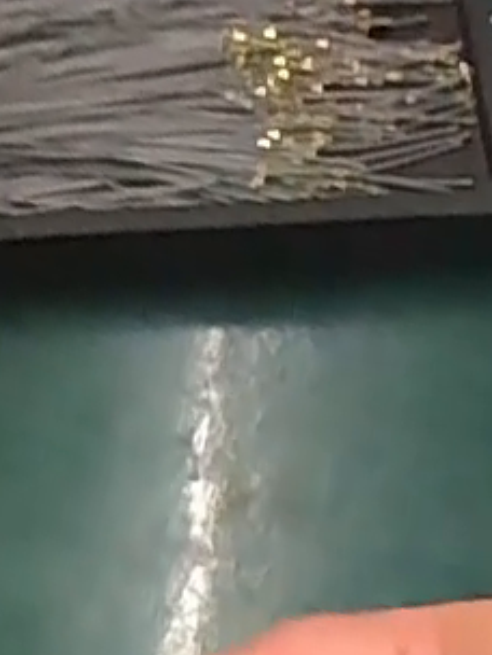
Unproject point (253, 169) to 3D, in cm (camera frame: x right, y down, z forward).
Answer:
(0.2, -4.6, 38.7)

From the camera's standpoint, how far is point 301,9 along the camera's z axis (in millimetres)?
435

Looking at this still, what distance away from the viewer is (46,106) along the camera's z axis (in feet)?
1.308

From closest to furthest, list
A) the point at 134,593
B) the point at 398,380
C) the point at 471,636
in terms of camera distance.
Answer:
1. the point at 471,636
2. the point at 134,593
3. the point at 398,380

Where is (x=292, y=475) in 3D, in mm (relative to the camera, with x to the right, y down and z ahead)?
(12, 39, 338)

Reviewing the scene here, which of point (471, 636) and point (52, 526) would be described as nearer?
point (471, 636)

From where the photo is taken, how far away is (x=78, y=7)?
0.436 m

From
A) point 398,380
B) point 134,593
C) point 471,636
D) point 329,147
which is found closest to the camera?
point 471,636

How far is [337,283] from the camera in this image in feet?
1.229

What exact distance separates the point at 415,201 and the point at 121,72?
10.6 cm

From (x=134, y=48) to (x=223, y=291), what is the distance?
0.091 m

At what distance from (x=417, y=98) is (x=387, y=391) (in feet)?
0.343

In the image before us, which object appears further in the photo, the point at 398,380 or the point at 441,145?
the point at 441,145

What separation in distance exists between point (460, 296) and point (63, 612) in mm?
148

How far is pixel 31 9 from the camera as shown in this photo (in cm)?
43.5

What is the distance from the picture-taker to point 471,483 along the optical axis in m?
0.336

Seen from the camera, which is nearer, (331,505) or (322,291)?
(331,505)

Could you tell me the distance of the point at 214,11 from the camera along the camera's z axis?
1.401 feet

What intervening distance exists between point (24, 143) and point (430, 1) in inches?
5.85

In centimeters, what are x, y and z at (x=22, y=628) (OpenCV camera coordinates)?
(-5.5, 7.4, 30.9)

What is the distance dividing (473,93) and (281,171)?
0.233 ft

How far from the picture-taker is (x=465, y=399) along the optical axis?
0.352 meters

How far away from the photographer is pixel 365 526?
0.327 meters
